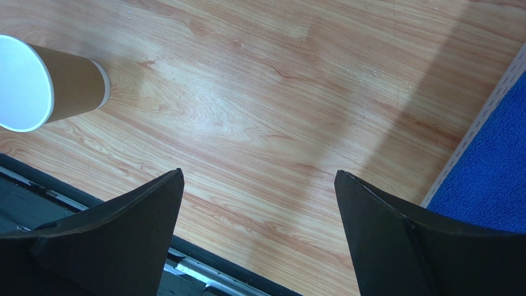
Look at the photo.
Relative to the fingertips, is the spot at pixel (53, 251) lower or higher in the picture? Lower.
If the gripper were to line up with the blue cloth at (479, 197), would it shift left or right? Right.
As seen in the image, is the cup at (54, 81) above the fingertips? Yes.
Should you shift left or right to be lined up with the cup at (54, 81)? Left.
